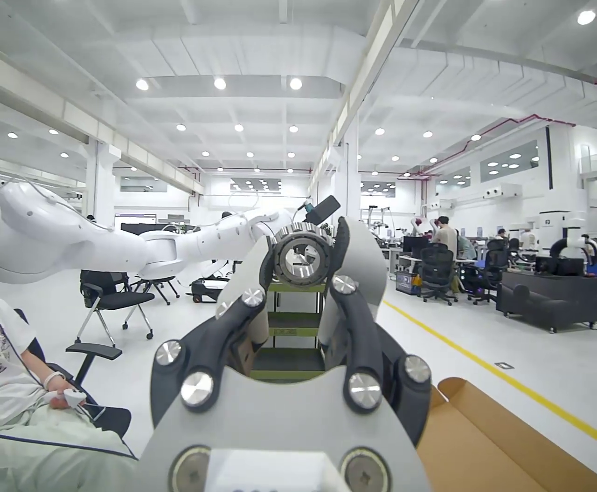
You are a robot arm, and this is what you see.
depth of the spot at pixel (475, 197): 5370 mm
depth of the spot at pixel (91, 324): 2212 mm
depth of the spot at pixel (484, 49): 2664 mm
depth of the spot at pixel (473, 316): 2638 mm
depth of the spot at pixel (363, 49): 2679 mm
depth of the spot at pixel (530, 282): 2286 mm
